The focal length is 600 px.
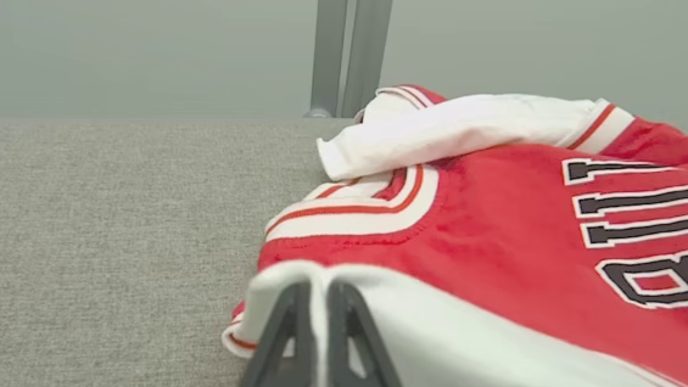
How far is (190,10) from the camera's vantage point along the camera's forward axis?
0.632 metres

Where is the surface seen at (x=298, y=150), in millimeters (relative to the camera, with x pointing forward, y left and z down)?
(344, 26, -24)

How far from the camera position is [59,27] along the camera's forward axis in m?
0.613

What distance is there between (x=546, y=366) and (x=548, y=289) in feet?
0.380

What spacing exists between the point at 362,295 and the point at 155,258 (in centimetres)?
16.2

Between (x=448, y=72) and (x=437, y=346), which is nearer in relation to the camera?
(x=437, y=346)

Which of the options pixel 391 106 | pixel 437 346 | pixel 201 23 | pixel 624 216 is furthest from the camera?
pixel 201 23

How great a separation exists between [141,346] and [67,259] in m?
0.060

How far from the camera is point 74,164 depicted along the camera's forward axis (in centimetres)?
30.2

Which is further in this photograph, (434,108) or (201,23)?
(201,23)

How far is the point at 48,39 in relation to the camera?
24.29 inches

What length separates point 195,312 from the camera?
214mm

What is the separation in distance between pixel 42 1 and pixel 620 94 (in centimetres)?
66.3

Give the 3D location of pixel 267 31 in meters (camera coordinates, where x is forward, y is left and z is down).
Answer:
(0.660, 0.082, -0.172)

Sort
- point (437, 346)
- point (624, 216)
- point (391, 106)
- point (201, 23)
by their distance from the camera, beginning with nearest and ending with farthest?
point (437, 346) → point (624, 216) → point (391, 106) → point (201, 23)

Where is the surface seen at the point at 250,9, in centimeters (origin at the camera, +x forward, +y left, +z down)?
(64.4, 9.8, -19.1)

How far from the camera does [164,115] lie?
0.683 metres

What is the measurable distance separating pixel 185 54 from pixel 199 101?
55 millimetres

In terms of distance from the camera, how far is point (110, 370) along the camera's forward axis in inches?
7.37

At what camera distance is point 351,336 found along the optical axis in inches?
3.67

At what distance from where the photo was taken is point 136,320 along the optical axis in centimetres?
20.8

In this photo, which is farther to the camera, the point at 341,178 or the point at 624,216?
the point at 341,178

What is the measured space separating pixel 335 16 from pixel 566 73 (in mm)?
286
